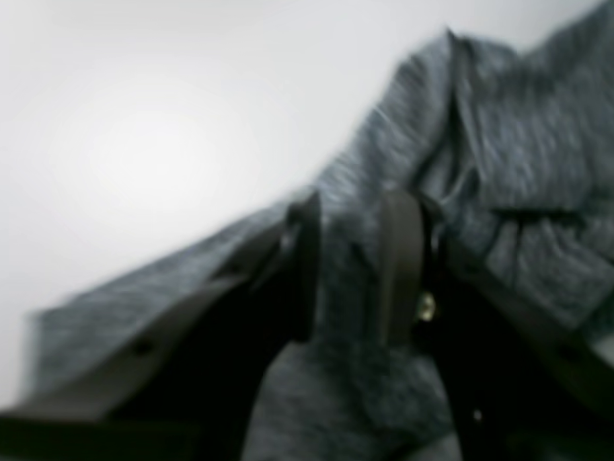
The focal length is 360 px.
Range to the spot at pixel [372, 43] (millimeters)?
175 millimeters

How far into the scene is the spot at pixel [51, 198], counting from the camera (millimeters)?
180 millimeters

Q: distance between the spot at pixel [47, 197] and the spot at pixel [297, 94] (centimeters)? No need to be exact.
12 centimeters

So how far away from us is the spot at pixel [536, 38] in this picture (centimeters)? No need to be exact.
17 centimeters

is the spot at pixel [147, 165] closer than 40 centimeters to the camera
Yes

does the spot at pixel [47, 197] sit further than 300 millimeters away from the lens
No

